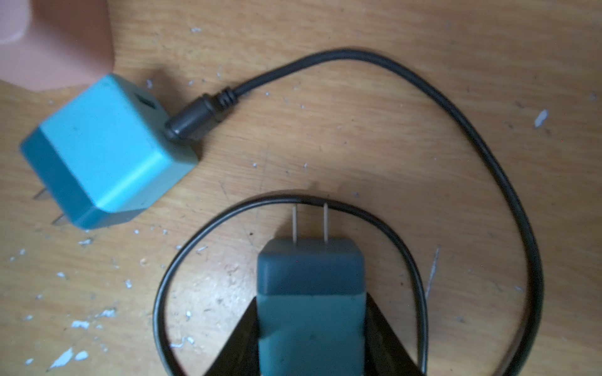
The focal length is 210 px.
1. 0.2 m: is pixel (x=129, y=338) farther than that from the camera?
no
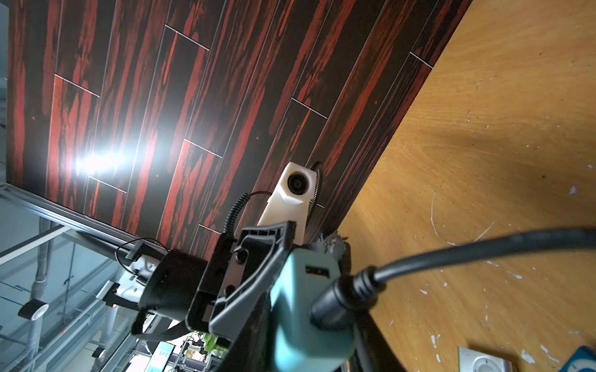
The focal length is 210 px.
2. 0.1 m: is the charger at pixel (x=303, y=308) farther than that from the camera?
no
